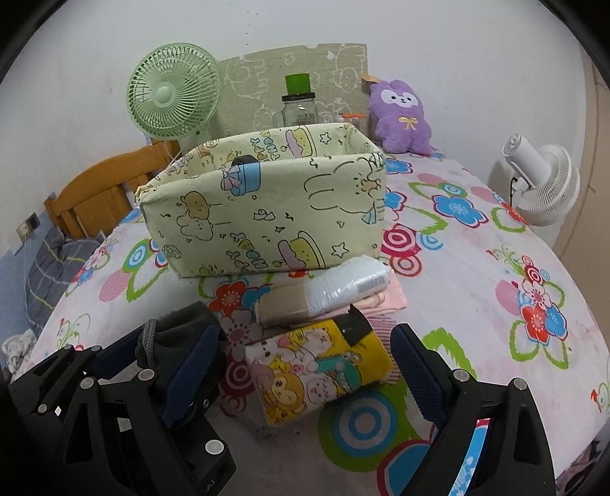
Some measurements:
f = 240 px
1. Which object lies further away from the lens, the purple plush at (403, 114) or the folded pink cloth at (385, 301)?
purple plush
2. Camera-wise, the grey pouch at (178, 324) or the beige roll at (282, 309), which is closer?
grey pouch
3. What depth does the camera see the pale yellow fabric box at (263, 213) at? (Unit: cm) Number only.
16
4. Check: the white wrapped roll at (347, 286) nearer than 30 centimeters to camera?
Yes.
5. Is the green lid at (297, 84) less than 60 centimeters away from where the picture was taken?
Yes.
6. Need depth of the yellow cartoon-print pouch at (320, 366) from the camera. (Unit: cm) Number only.
11
7. The grey pouch at (178, 324) from the purple plush at (403, 114), distance? (Unit: cm) Number only.
54
